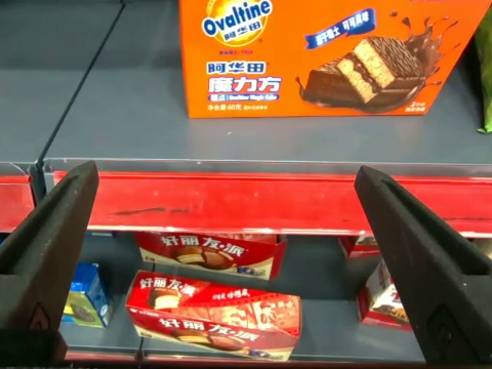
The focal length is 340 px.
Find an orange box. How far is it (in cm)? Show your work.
Position in the image: (330, 56)
Edge pixels: (182, 59), (457, 59)
Apparent size = 457 - 182 = 275 px
Actual size ≈ 17.6 cm
Depth = focal length * actual size / apparent size = 340 * 17.6 / 275 = 21.8 cm
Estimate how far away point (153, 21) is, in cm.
37.3
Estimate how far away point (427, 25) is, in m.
0.197
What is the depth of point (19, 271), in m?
0.076
